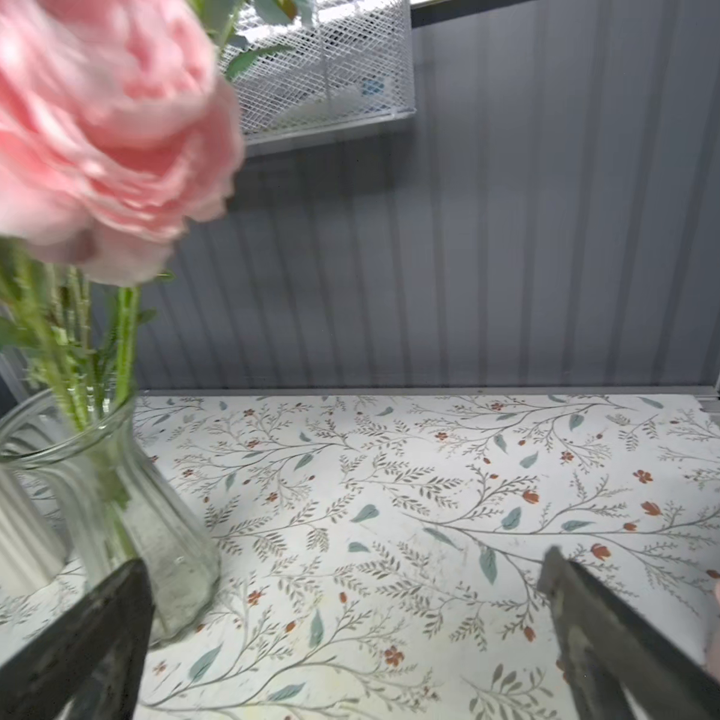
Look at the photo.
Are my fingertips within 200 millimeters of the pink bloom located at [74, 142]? yes
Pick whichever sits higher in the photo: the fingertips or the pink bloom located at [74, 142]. the pink bloom located at [74, 142]
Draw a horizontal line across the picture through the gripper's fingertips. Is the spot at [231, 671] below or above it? below
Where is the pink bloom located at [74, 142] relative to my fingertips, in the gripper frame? left by 62 millimeters; up by 87 millimeters; forward by 35 millimeters
